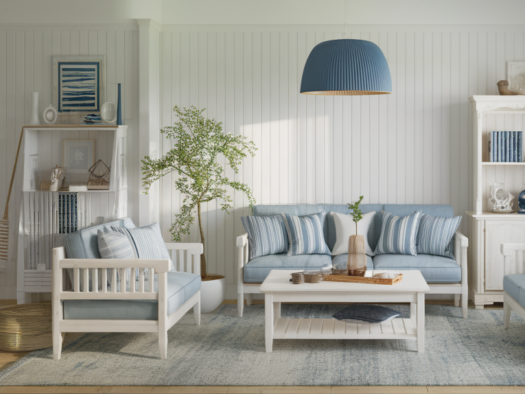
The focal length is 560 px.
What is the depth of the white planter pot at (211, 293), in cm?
472.3
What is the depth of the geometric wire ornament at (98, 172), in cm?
493.8
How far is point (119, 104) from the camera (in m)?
4.945
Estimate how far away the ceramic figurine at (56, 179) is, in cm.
481.6
